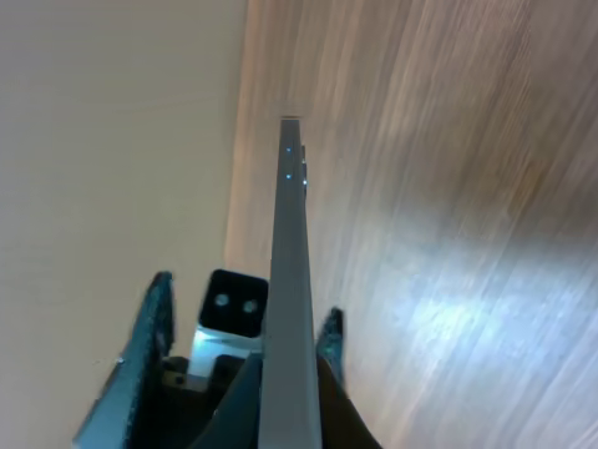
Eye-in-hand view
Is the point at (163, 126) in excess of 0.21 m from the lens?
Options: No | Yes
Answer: Yes
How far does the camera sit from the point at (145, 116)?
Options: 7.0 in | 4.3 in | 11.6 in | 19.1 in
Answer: 19.1 in
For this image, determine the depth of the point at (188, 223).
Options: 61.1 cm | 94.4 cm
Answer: 61.1 cm
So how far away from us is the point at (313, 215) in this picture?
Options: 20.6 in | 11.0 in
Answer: 20.6 in
